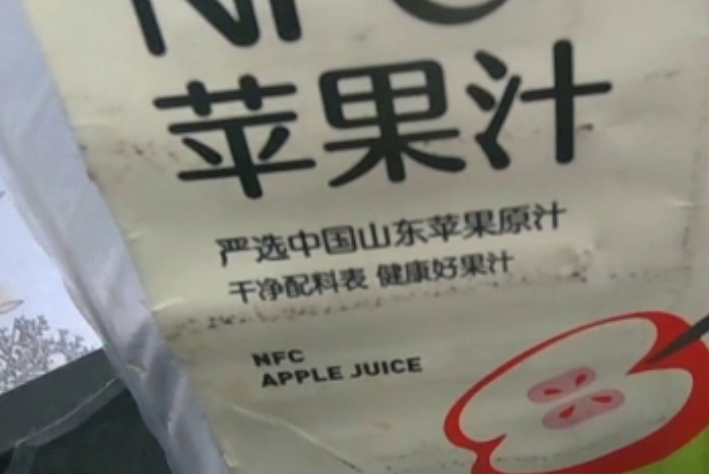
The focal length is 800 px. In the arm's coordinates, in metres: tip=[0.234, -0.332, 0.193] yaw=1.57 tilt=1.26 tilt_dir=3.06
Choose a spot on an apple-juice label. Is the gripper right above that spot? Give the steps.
Apple-juice label: pixel (411, 5)
Where the gripper would land: (458, 307)
Error right in the picture ≈ -0.026 m
Error up in the picture ≈ -0.007 m (as if seen from straight overhead; perspective puts the point's pixel above the landing spot)
Picture right, in the arm's axes = (cos(yaw), sin(yaw)) = (cos(1.57), sin(1.57)) = (0.001, 1.000)
Picture up, in the arm's axes = (-sin(yaw), cos(yaw)) = (-1.000, 0.001)
Move = error right × picture right + error up × picture up = -0.026 × (0.001, 1.000) + (-0.007) × (-1.000, 0.001) = (0.007, -0.026) m
Goal = tip + move = (0.234, -0.332) + (0.007, -0.026) = (0.241, -0.358) m
Length of the move = √(0.007² + (-0.026)²) = 0.027 m
Lined up (within 0.02 m)? 0.027 ≥ 0.02, so no
